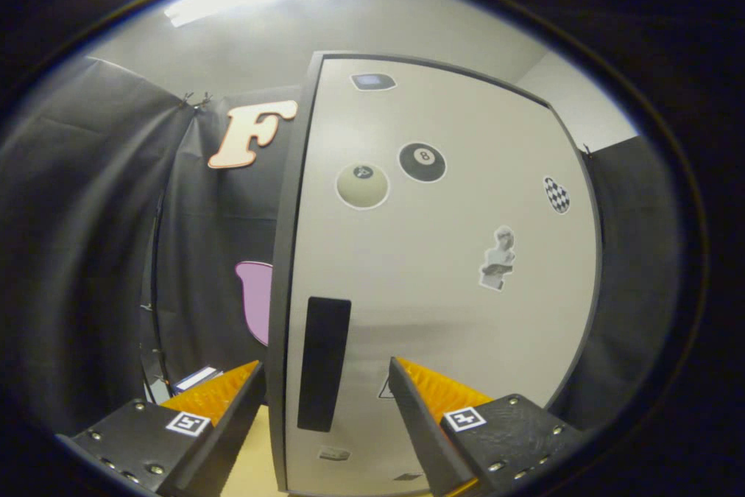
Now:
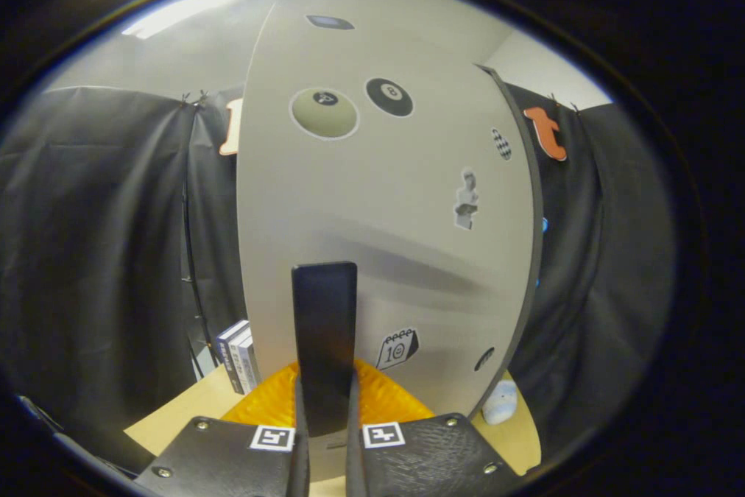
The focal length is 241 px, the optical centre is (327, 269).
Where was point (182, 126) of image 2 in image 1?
[176, 128]
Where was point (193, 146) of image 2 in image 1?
[181, 153]
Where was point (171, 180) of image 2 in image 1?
[149, 187]
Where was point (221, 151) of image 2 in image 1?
[211, 163]
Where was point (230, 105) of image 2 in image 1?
[232, 113]
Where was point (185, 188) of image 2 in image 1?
[162, 200]
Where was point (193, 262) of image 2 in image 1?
[155, 285]
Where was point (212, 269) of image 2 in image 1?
[175, 297]
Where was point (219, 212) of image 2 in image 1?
[193, 234]
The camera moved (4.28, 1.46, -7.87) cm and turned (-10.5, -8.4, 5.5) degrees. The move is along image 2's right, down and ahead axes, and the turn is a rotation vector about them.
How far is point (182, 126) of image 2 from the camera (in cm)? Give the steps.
Same point in image 1: (176, 128)
Lens distortion: too large to triangulate
Estimated depth ≈ 65.5 cm
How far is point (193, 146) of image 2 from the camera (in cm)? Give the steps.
Same point in image 1: (181, 153)
Lens distortion: too large to triangulate
Estimated depth ≈ 70.2 cm
